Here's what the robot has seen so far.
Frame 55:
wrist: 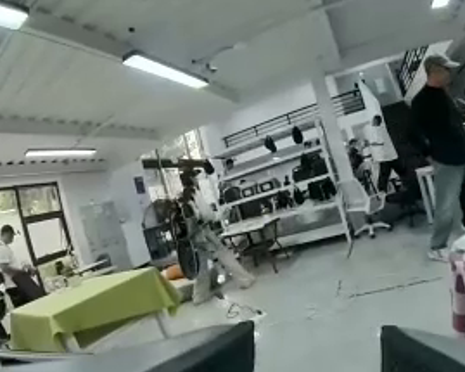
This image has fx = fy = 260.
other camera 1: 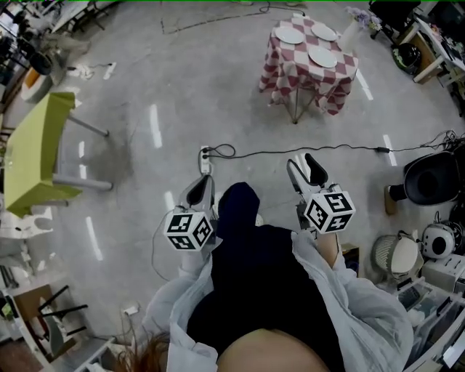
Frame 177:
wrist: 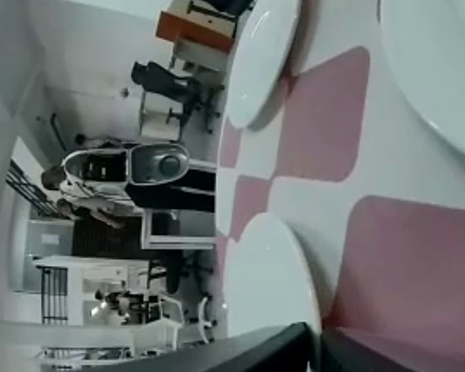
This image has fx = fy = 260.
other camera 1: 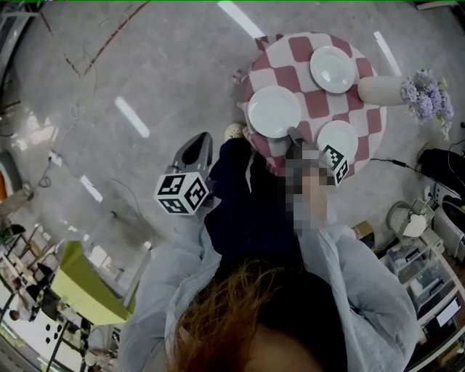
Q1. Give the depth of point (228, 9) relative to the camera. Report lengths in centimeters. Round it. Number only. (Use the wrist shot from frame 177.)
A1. 171

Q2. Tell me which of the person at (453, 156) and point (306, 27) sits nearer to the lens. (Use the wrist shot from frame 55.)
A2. person at (453, 156)

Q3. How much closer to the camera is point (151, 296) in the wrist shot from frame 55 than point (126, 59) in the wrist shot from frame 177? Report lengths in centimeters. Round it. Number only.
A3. 241

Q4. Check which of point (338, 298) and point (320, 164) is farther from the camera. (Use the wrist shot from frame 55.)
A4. point (320, 164)

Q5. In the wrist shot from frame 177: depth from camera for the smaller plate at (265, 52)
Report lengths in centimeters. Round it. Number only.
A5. 20

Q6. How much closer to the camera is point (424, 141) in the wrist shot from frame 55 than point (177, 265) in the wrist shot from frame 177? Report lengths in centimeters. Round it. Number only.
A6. 131

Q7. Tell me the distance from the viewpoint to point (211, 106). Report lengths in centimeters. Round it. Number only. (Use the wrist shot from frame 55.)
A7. 485

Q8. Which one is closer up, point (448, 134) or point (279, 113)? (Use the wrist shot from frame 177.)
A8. point (448, 134)

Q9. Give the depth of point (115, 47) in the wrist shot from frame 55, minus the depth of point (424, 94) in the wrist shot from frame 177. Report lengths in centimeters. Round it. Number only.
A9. 244

